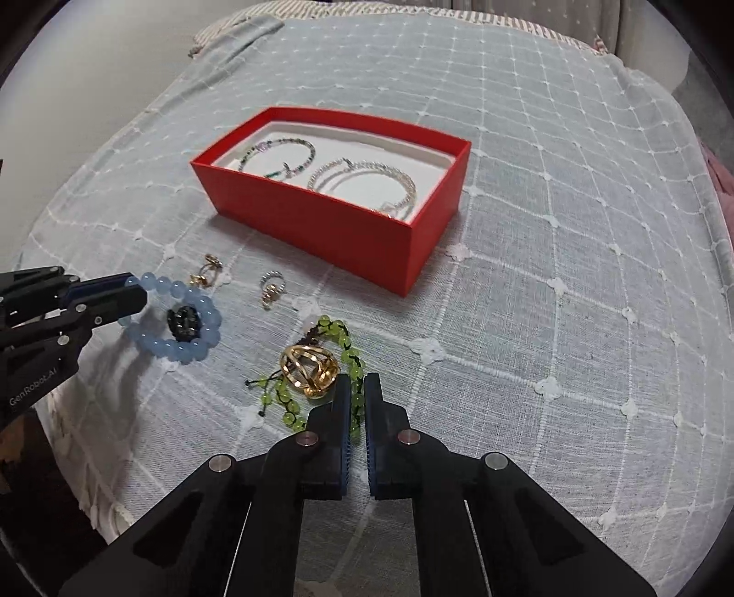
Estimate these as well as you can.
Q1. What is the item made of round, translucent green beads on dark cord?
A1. A beaded bracelet

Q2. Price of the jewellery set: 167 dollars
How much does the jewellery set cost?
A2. 167 dollars

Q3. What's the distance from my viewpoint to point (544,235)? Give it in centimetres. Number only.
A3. 17.2

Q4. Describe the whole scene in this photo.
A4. Several pieces of jewellery lie on a pale grey cloth with a checked pattern, near an open red box with a white interior that holds more bracelets. A black gripper reaches in from the bottom of the view, and another black gripper on the left is at a pale blue bead bracelet.

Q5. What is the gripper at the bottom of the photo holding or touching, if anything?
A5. Its jaw tips are at the green bead bracelet, and it seems to be gripping or touching the beads.

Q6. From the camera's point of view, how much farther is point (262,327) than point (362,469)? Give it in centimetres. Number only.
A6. 4.3

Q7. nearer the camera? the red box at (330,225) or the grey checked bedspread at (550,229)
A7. red box

